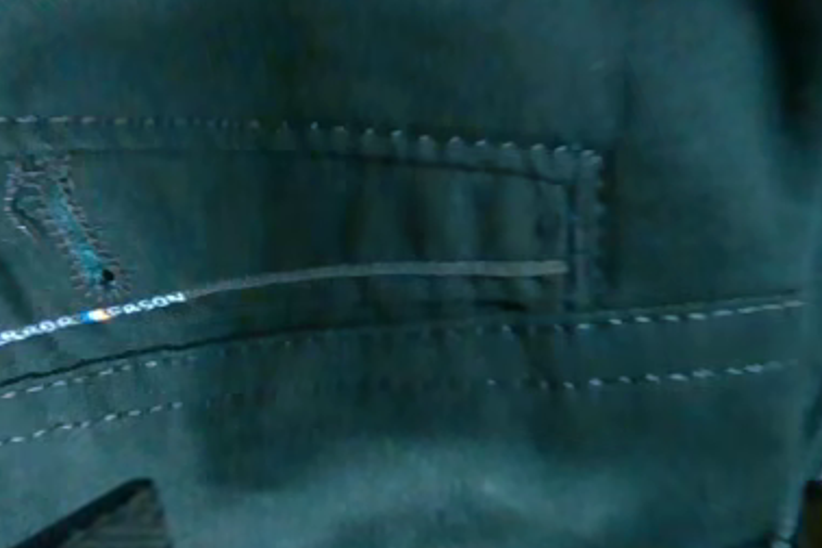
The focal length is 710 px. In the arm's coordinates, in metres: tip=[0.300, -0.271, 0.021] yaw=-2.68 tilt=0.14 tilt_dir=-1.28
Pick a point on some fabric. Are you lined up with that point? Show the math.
Fabric: pixel (366, 198)
Spot straight below the gripper: (477, 411)
Gap right in the picture: about -0.019 m
Gap up in the picture: about 0.036 m
Picture right, in the arm's axes = (cos(yaw), sin(yaw)) = (cos(-2.68), sin(-2.68)) = (-0.895, -0.445)
Picture up, in the arm's axes = (-sin(yaw), cos(yaw)) = (0.445, -0.895)
Move = gap right * picture right + gap up * picture up = -0.019 * (-0.895, -0.445) + 0.036 * (0.445, -0.895) = (0.033, -0.024) m
New position = tip + move = (0.300, -0.271) + (0.033, -0.024) = (0.333, -0.295) m
Distance to move = sqrt(0.033^2 + (-0.024)^2) = 0.041 m
Lined up (within 0.02 m)? 0.041 >= 0.02, so no
